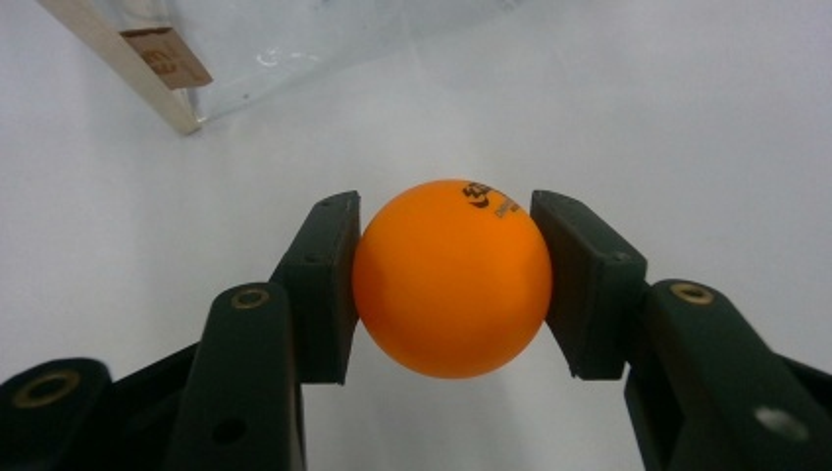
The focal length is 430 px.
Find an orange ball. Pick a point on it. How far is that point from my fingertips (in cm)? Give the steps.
Where the fingertips would meet: pixel (449, 260), depth ≈ 11.2 cm
Orange ball: pixel (452, 275), depth ≈ 8.1 cm
Forward = object depth - fingertip depth = 8.1 - 11.2 = -3.1 cm
Right of the fingertips ≈ -0.2 cm
Down from the fingertips ≈ 0.1 cm
Total distance = √(forward² + right² + down²) = √((-3.1)² + (-0.2)² + 0.1²) = 3.1 cm
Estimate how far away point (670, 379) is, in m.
0.06
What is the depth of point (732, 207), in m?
0.17
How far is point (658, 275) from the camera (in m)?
0.17
